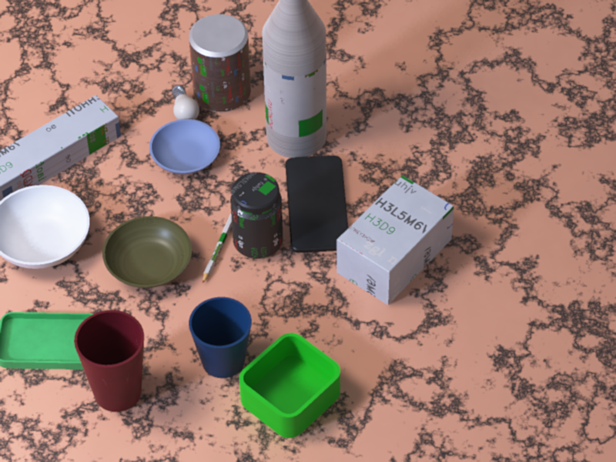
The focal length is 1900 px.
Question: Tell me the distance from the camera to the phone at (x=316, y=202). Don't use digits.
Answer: Eight feet

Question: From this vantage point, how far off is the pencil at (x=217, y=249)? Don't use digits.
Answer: Seven feet

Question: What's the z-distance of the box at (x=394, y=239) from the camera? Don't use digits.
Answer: Seven feet

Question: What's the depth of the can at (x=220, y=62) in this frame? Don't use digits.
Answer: Eight feet

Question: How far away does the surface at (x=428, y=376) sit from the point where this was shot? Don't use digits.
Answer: Seven feet

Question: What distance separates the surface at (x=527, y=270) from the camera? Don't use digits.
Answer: Seven feet

